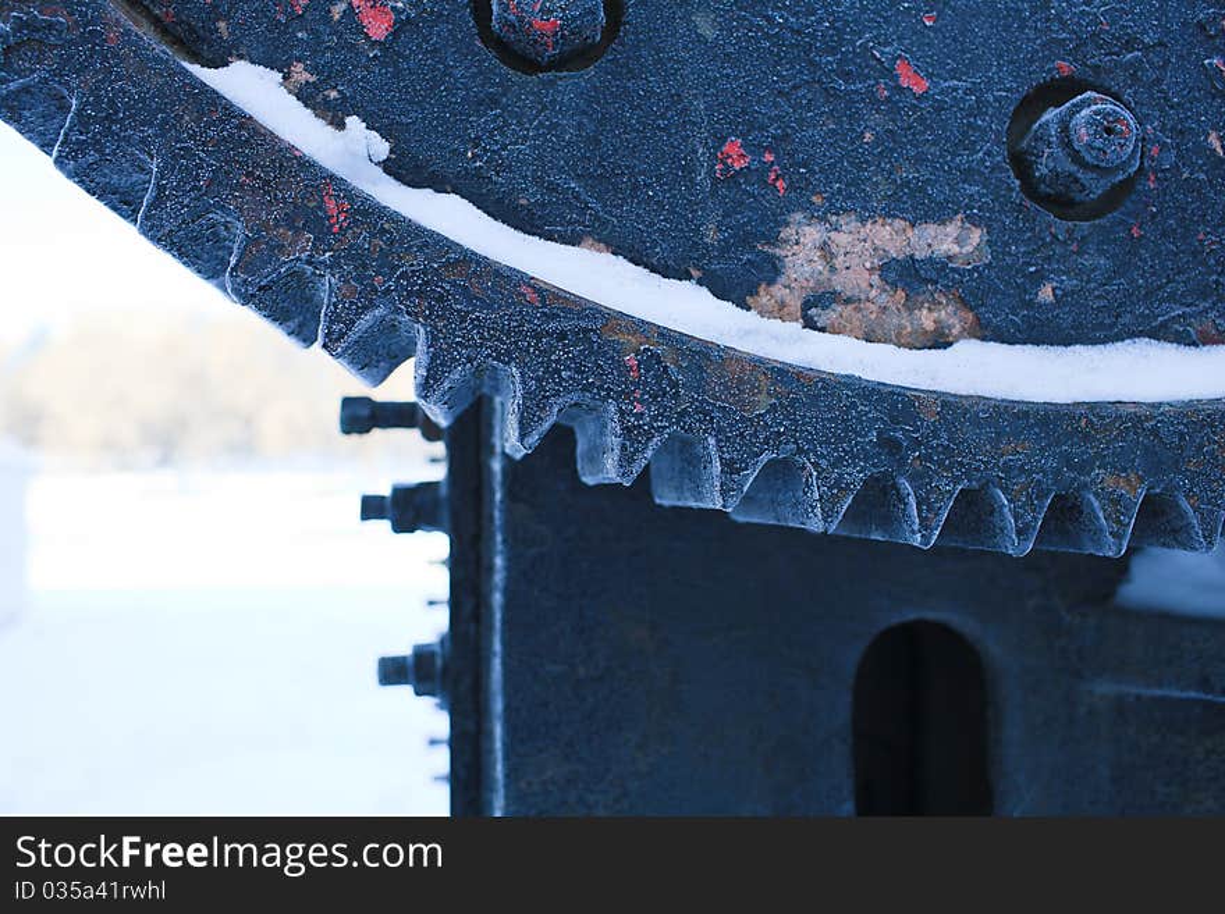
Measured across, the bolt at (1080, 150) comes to 4 centimeters.
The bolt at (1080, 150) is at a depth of 70 centimeters.
